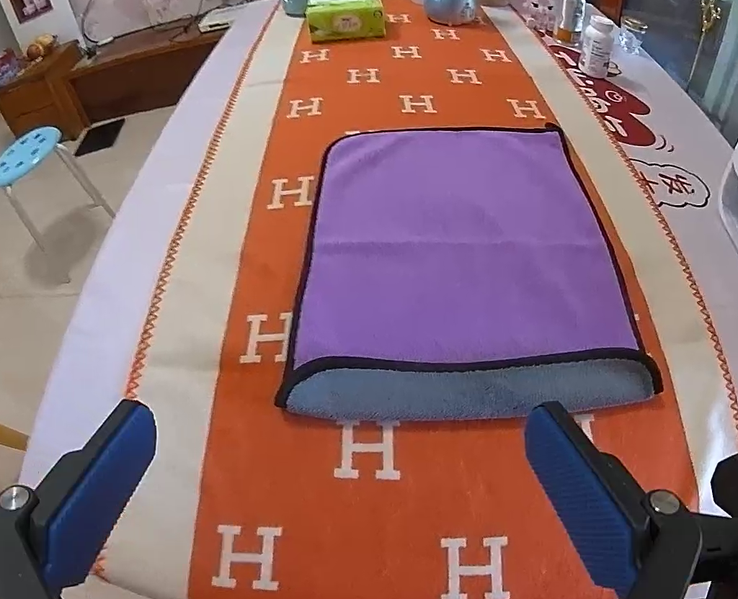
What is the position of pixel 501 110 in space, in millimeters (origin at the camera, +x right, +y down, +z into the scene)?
(178, -247, 530)

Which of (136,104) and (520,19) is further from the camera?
(136,104)

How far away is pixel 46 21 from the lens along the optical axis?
5.501 ft

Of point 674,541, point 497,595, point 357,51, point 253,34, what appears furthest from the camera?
point 253,34

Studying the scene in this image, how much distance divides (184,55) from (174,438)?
208.3 cm

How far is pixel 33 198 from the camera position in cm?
171.2

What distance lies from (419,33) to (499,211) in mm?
476

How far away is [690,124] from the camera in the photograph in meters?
0.531

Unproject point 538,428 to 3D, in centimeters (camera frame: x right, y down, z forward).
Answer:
(4.4, 3.4, 10.6)

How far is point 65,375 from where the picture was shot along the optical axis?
0.333 meters

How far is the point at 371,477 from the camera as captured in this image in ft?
0.939

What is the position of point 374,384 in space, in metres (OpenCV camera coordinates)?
(0.004, 0.060, 0.309)

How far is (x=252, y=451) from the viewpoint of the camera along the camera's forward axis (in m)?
0.298

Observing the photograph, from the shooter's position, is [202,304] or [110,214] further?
[110,214]

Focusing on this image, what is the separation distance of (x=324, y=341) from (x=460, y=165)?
0.250m

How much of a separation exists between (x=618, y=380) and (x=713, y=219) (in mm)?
299

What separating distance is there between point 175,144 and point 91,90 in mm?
2030

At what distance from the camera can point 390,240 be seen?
0.401 m

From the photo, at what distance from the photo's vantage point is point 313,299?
1.204 feet

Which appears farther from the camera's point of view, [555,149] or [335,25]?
[335,25]

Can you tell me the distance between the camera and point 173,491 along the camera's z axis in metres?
0.279

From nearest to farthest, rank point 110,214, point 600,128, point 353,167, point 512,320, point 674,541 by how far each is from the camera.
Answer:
point 674,541 < point 512,320 < point 353,167 < point 600,128 < point 110,214

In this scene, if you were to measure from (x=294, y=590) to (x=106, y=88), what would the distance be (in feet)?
8.150
